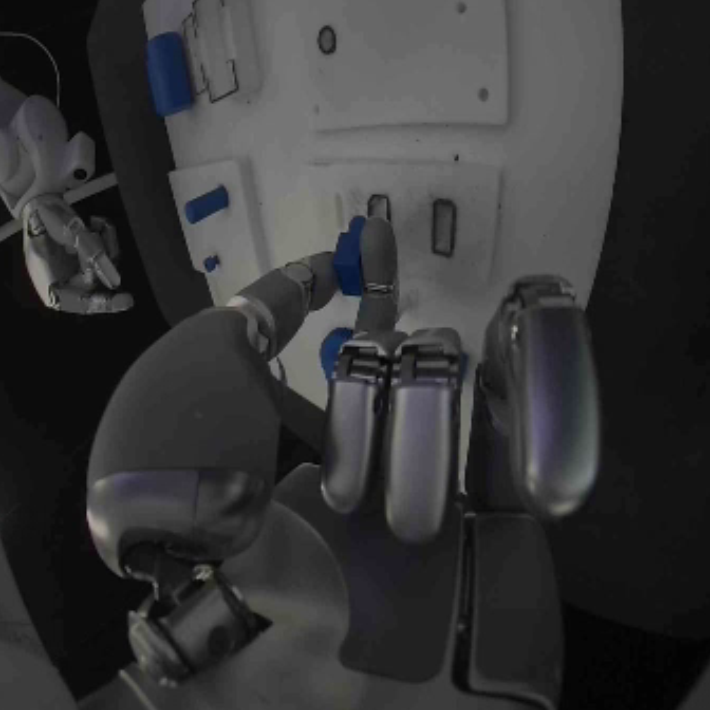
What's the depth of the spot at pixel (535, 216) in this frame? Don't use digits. Eleven centimetres.
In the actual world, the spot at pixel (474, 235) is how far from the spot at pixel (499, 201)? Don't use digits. Two centimetres.
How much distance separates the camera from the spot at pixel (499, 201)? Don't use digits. Twelve centimetres.
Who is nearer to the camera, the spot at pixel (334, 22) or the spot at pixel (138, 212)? The spot at pixel (334, 22).
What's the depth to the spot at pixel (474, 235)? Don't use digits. Thirteen centimetres.
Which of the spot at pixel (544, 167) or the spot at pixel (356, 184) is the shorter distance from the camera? The spot at pixel (544, 167).
